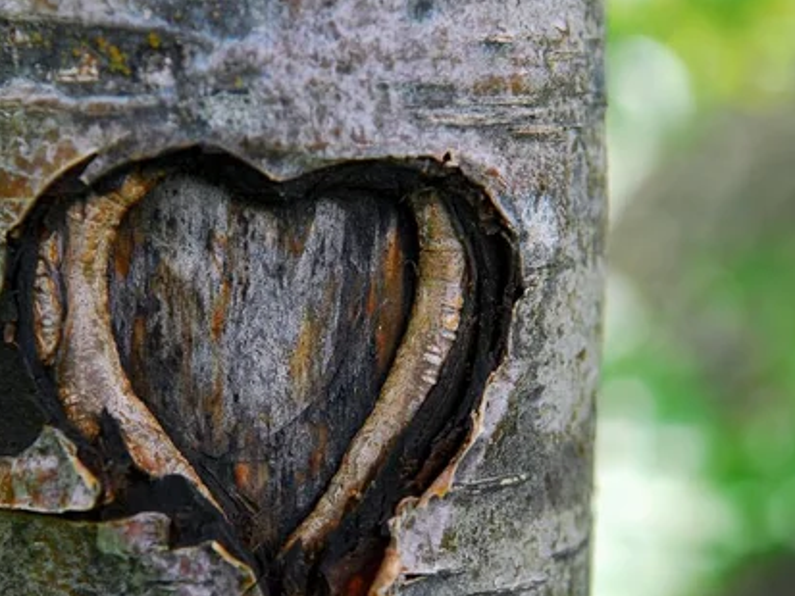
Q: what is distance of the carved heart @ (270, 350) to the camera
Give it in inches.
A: That's 16.1 in.
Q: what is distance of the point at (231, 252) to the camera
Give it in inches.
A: That's 15.9 in.
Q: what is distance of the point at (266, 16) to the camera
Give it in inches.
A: That's 15.0 in.
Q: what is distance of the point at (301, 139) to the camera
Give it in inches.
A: That's 15.2 in.
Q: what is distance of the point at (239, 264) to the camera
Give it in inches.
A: That's 15.9 in.
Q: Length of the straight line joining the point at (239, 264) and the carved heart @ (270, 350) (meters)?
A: approx 0.018 m
